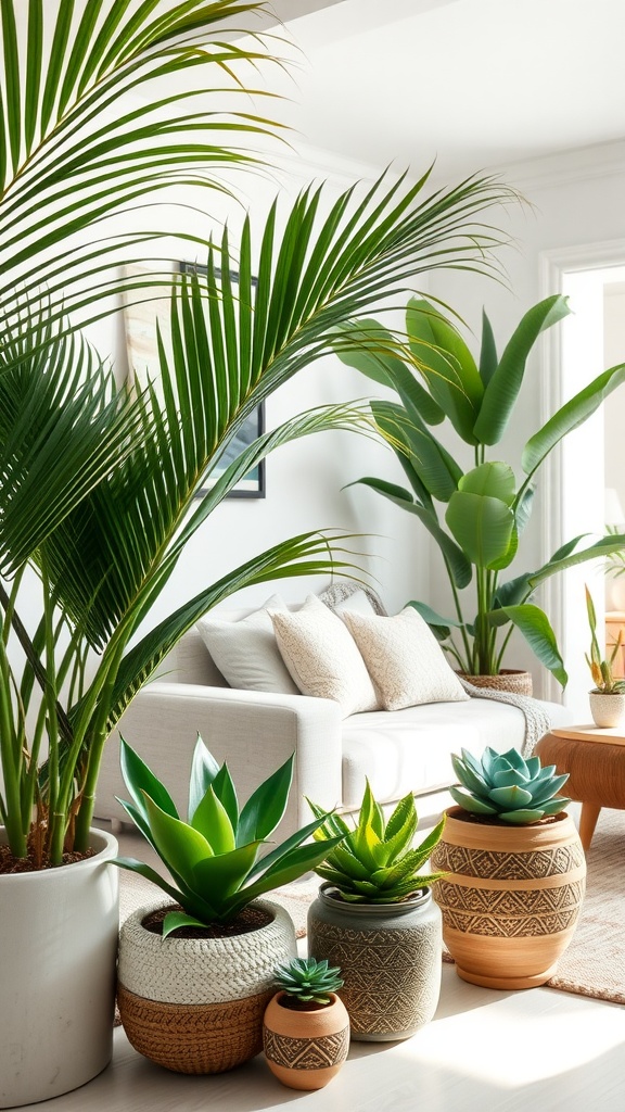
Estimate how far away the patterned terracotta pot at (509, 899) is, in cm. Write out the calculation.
Edge pixels: (509, 825), (509, 990)
Actual size ≈ 29.5 cm
Size in pixels = 990 − 825 = 165 px
Focal length ≈ 1110 px
Depth = focal length × actual size ÷ size in pixels = 1110 × 29.5 ÷ 165 = 198.5 cm
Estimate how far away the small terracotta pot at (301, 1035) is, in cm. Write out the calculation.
Edge pixels: (306, 1005), (306, 1091)
Actual size ≈ 12.7 cm
Size in pixels = 1091 − 1005 = 86 px
Depth = focal length × actual size ÷ size in pixels = 1110 × 12.7 ÷ 86 = 163.9 cm
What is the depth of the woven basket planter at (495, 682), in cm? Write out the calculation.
Edge pixels: (459, 674), (532, 686)
Actual size ≈ 31.1 cm
Size in pixels = √((532 − 459)² + (686 − 674)²) = 74 px
Depth = focal length × actual size ÷ size in pixels = 1110 × 31.1 ÷ 74 = 466.5 cm
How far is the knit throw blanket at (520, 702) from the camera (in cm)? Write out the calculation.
Edge pixels: (460, 678), (531, 756)
Actual size ≈ 40.3 cm
Size in pixels = √((531 − 460)² + (756 − 678)²) = 105 px
Depth = focal length × actual size ÷ size in pixels = 1110 × 40.3 ÷ 105 = 426.0 cm
